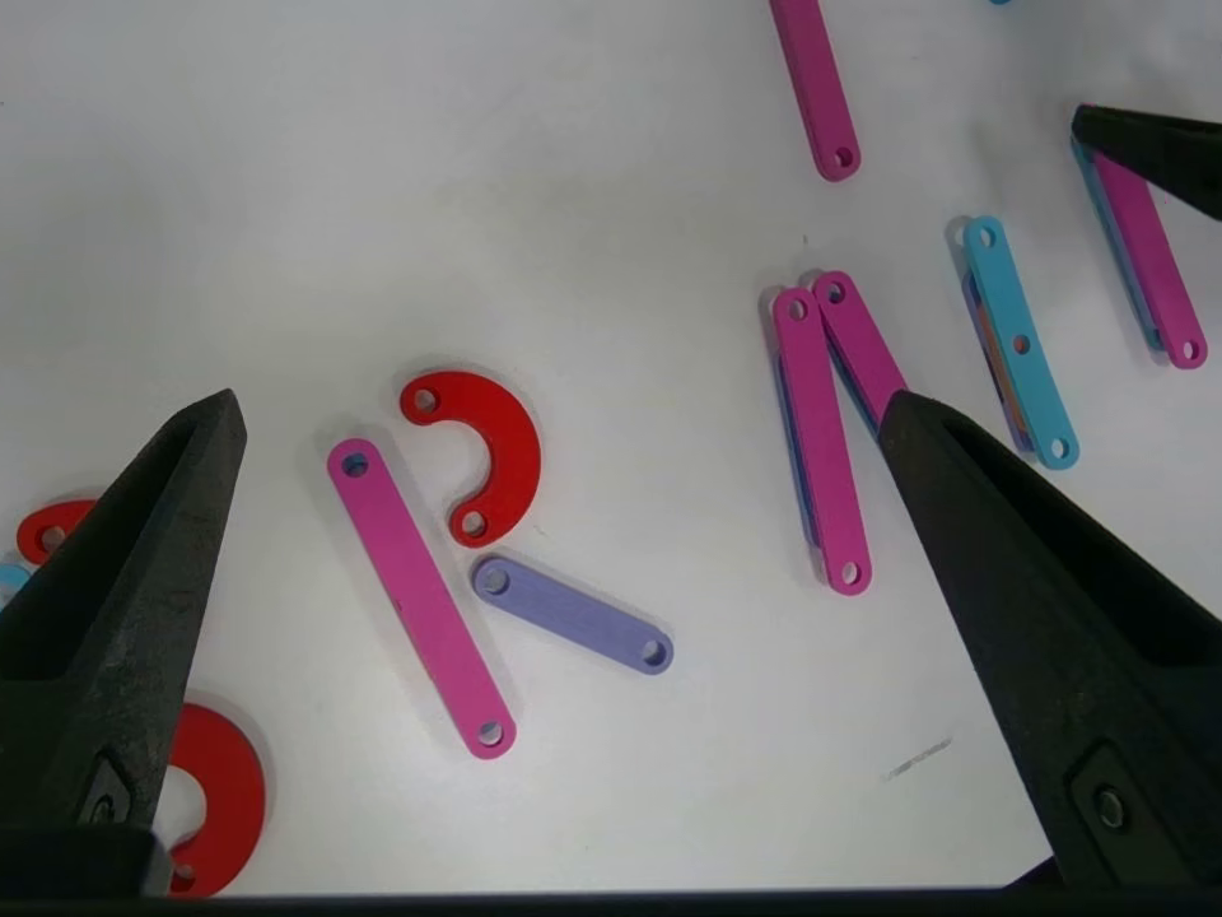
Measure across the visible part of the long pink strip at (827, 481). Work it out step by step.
Real span ≈ 13.1 cm
Opposite edges: (790, 289), (850, 594)
Span in pixels = √((850 - 790)² + (594 - 289)²) = 311 px
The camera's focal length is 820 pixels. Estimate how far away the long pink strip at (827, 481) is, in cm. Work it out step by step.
Distance = focal length × real span / span in pixels = 820 × 13.1 / 311 = 34.5 cm
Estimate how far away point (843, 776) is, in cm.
35.1
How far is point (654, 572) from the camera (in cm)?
33.5
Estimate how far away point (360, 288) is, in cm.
31.3
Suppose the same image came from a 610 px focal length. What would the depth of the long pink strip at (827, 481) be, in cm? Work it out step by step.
Distance = focal length × real span / span in pixels = 610 × 13.1 / 311 = 25.7 cm
